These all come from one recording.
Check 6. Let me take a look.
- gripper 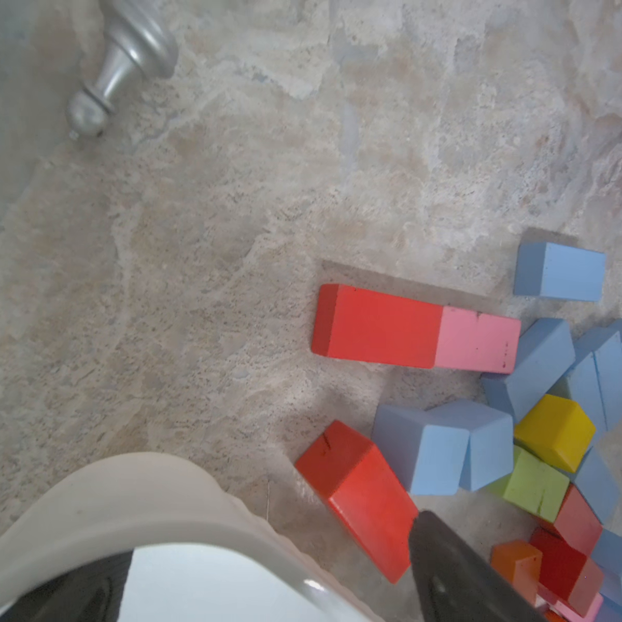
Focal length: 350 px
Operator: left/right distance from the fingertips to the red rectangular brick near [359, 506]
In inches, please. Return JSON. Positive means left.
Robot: {"left_in": -1.4}
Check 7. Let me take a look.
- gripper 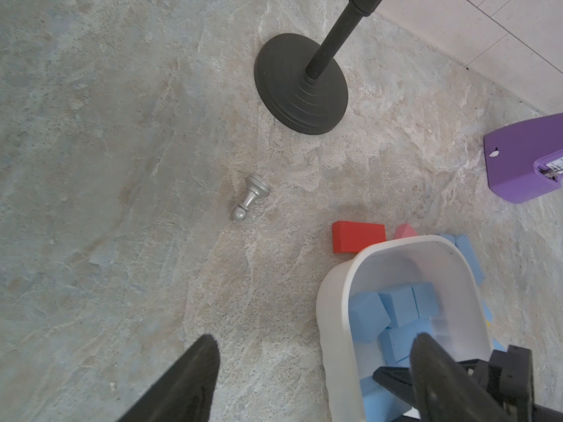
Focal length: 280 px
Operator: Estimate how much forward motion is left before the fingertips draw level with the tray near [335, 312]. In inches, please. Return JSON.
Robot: {"estimate_in": 3.2}
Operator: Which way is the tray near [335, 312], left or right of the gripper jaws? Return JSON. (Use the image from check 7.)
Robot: {"estimate": "right"}
